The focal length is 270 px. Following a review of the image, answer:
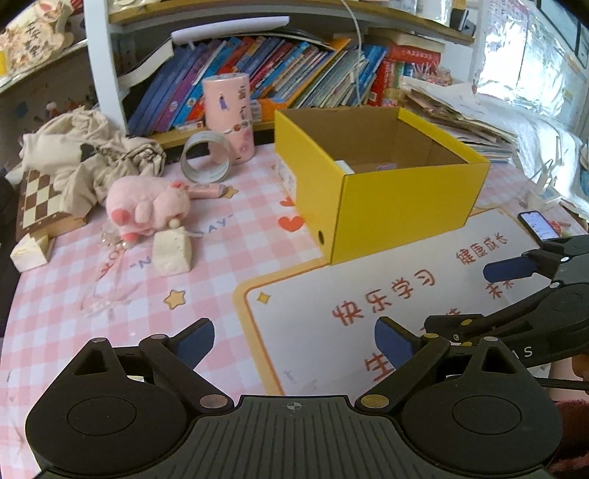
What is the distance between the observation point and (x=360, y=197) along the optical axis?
0.832 feet

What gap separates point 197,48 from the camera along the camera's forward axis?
0.422 metres

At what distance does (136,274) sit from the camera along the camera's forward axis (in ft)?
0.975

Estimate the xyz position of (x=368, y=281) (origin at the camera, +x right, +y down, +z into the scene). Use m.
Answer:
(0.081, 0.030, 0.300)

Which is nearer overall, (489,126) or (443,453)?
(443,453)

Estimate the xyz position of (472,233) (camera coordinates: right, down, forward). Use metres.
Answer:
(0.276, -0.032, 0.365)

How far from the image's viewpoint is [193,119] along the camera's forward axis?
20.61 inches

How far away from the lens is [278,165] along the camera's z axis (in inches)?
16.57

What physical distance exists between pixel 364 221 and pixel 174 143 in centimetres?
42.2

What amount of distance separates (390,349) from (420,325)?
0.170 m

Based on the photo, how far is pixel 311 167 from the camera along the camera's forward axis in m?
0.296

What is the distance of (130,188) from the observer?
0.882 ft

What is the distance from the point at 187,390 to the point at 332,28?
820mm

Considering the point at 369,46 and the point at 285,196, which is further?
the point at 369,46

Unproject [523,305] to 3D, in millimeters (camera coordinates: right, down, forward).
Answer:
(128, 29, 113)

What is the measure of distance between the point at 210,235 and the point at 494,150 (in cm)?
70.2

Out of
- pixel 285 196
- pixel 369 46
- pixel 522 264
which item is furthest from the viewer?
pixel 369 46

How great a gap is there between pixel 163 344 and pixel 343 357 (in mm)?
185

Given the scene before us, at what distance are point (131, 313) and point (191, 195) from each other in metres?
0.205

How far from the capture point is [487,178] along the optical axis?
50.3 cm

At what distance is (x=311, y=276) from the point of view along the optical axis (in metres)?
0.303

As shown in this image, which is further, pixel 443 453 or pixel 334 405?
pixel 334 405

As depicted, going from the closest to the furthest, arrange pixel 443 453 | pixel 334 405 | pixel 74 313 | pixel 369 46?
pixel 443 453
pixel 334 405
pixel 74 313
pixel 369 46
